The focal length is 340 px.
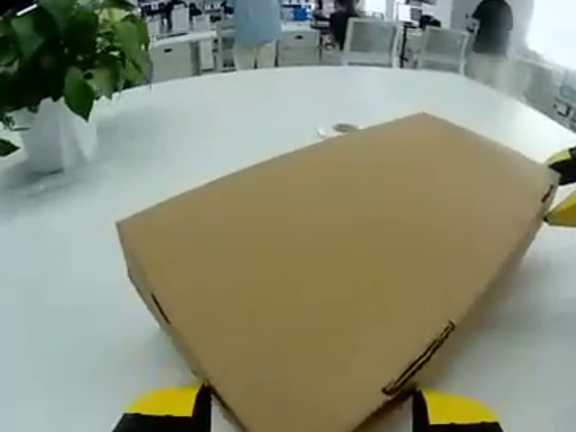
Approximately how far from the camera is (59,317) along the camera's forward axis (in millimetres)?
223

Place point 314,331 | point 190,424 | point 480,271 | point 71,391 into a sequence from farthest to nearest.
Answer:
point 71,391
point 480,271
point 314,331
point 190,424

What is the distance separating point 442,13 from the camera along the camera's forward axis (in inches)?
178.41

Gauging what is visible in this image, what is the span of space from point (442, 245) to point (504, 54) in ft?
12.03

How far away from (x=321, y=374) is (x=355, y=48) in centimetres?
262.5

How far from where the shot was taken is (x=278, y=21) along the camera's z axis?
7.271 feet

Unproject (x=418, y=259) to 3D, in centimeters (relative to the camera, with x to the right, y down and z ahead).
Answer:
(5.7, 1.9, 13.7)

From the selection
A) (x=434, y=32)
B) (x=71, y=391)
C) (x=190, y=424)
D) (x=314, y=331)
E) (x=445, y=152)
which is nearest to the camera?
(x=190, y=424)

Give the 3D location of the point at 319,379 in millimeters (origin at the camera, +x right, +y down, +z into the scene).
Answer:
(9, 50, 93)

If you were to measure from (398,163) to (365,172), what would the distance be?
29 millimetres

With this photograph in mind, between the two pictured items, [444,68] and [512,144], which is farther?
[444,68]

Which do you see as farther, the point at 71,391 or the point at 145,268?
the point at 71,391

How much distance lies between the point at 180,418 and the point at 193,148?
0.43m

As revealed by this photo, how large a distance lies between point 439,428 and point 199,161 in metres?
0.42

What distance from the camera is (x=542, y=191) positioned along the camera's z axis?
18.9 cm

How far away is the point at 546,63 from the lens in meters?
3.13

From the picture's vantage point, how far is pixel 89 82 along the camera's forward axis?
36.3 cm

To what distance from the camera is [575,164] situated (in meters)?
0.21

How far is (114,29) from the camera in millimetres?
384

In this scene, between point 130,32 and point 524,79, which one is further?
point 524,79

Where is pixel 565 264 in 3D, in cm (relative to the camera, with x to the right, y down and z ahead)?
(28.1, 4.4, 24.9)

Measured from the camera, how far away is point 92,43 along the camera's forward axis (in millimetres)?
382

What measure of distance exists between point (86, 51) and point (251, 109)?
33.0 centimetres
